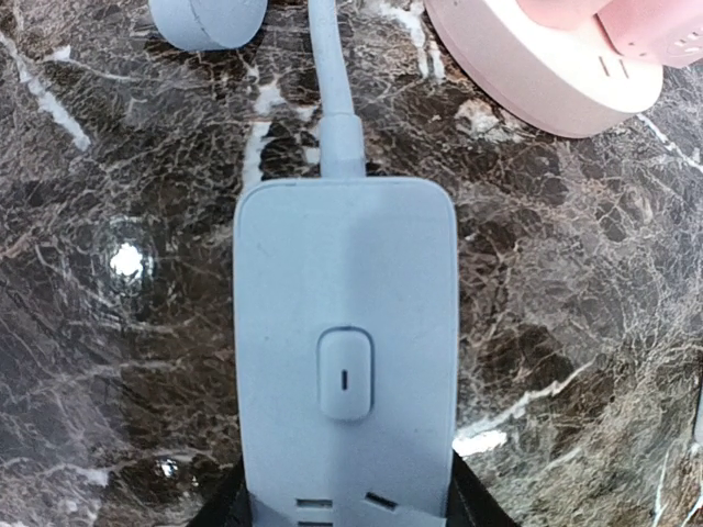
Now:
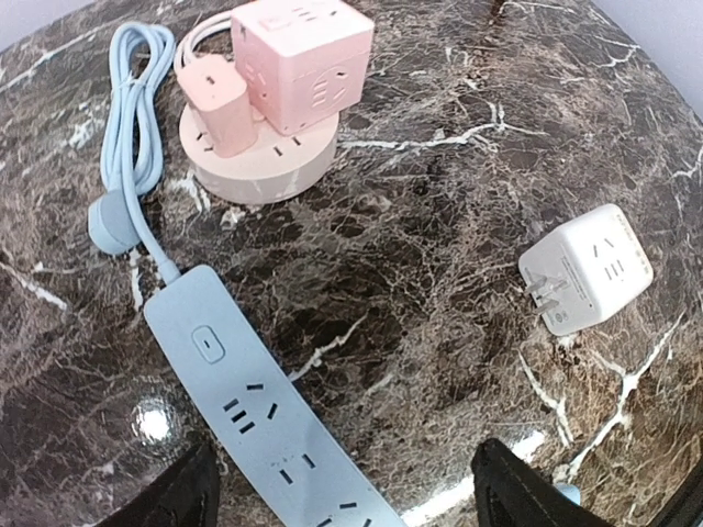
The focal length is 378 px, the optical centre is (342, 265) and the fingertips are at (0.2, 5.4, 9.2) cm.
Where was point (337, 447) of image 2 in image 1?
out of view
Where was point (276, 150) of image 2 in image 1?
[601, 63]
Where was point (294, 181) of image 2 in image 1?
[588, 119]
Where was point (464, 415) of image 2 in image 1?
[605, 507]
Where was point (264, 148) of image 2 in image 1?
[587, 47]
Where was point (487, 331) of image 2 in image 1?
[662, 418]
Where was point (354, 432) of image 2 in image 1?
[510, 512]
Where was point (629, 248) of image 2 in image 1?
out of view
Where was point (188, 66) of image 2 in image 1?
out of view
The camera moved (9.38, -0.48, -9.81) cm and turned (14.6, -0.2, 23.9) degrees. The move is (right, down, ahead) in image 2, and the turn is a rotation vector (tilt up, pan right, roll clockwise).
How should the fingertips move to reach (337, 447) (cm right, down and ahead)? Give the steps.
In image 1: out of view, so can't triangulate
Depth by eye ≈ 15.7 cm
Right of the camera ≈ -0.2 cm
Down from the camera ≈ 8.2 cm
From the fingertips = (right, down, depth) - fingertips = (-0.2, 8.2, 15.7) - (0.2, 5.4, 9.2) = (-0.4, 2.8, 6.5) cm
Would closing now pinch that exact spot? no
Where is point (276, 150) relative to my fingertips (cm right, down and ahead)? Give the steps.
In image 1: (601, 63)
Lens distortion: too large to triangulate
Depth by eye ≈ 20.6 cm
Right of the camera ≈ -3.8 cm
Down from the camera ≈ -6.5 cm
From the fingertips = (right, down, depth) - fingertips = (-3.8, -6.5, 20.6) - (0.2, 5.4, 9.2) = (-4.0, -11.9, 11.4) cm
Would closing now pinch that exact spot? no
